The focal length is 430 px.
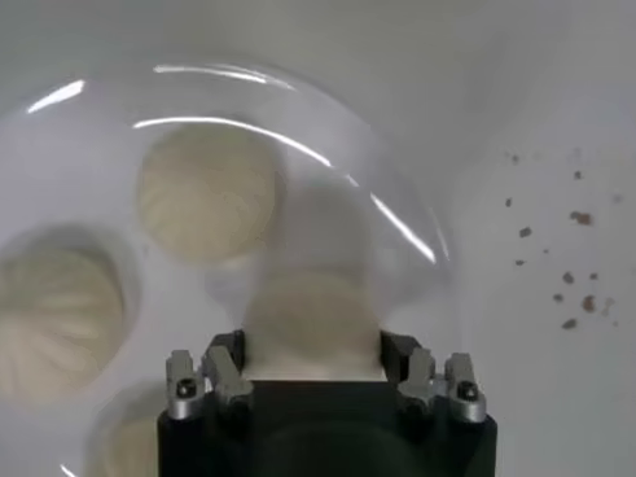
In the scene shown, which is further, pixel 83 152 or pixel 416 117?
pixel 416 117

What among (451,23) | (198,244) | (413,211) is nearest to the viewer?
(198,244)

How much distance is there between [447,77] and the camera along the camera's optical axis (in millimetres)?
296

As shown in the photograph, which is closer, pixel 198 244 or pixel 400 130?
pixel 198 244

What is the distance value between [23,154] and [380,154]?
21.1cm

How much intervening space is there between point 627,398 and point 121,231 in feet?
1.097

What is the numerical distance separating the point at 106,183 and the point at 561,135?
0.301 metres

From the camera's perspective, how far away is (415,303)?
26.5cm

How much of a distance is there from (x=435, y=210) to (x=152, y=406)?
21.2 cm

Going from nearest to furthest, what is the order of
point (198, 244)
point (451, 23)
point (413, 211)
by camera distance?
point (198, 244), point (413, 211), point (451, 23)

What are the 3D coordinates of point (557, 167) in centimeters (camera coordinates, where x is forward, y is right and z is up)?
(29.6, 16.2, 4.8)

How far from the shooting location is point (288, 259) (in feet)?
0.851

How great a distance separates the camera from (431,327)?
0.869 feet

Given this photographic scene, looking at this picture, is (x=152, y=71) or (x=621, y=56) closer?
(x=152, y=71)

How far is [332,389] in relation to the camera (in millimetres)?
163

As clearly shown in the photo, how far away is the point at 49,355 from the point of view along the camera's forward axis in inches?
7.79

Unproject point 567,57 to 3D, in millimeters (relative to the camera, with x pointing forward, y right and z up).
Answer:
(309, 176, 127)

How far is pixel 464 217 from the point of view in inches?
11.14

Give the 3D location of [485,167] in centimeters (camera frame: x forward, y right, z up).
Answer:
(29.0, 11.1, 4.7)

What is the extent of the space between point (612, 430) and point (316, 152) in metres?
0.255

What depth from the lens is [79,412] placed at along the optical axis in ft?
0.763

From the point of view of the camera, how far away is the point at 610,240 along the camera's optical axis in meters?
0.294

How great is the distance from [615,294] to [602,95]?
13.9cm
